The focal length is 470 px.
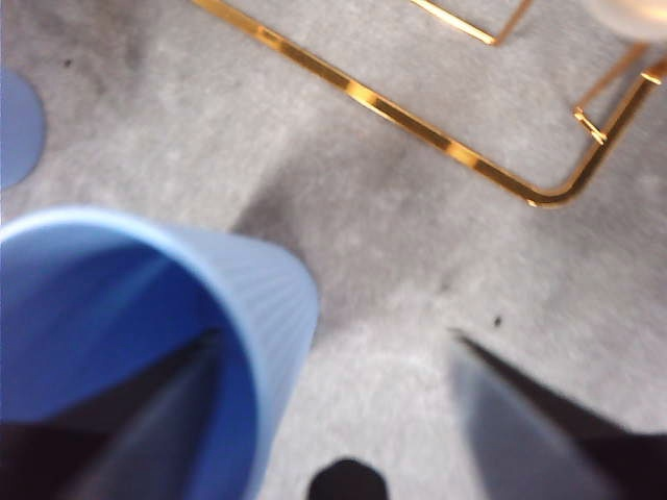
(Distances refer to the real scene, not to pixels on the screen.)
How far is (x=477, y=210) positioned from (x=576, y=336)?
0.204ft

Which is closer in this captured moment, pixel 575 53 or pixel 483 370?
pixel 483 370

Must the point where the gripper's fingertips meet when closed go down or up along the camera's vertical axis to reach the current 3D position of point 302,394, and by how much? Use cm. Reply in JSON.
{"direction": "down", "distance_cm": 3.8}

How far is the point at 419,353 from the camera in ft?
0.64

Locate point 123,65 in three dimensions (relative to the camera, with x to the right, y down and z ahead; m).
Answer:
(-0.095, -0.080, 0.205)

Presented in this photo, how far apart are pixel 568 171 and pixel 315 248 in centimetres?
10.3

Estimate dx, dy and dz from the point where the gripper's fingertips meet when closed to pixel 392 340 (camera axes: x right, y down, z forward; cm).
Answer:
(2.1, 1.2, 6.2)

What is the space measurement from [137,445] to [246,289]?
0.123ft

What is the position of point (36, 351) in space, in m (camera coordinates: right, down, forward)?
(-0.084, 0.029, 0.130)

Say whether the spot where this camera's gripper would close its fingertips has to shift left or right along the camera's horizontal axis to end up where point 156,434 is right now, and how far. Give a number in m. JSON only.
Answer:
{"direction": "left", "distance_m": 0.035}

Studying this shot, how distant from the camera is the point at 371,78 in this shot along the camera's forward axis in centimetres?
18.7

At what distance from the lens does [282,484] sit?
20.9 centimetres

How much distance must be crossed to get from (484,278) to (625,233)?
54mm

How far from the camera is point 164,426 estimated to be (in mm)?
92

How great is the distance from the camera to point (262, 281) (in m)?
0.12

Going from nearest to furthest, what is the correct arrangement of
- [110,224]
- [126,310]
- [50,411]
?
[110,224] → [50,411] → [126,310]

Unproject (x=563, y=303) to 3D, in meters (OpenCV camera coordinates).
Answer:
(0.086, 0.021, 0.184)

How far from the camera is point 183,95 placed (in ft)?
0.66

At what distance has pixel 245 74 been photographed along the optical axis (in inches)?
7.72

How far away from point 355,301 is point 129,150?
119 mm

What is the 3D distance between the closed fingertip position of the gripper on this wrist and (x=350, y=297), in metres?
0.06

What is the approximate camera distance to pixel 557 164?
0.587 feet

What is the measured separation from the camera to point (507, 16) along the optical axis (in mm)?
177

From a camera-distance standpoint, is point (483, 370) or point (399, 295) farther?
point (399, 295)

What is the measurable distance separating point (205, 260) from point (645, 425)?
0.18 meters

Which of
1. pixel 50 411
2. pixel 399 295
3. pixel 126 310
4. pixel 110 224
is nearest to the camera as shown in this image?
pixel 110 224

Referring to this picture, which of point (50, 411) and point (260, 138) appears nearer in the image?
point (50, 411)
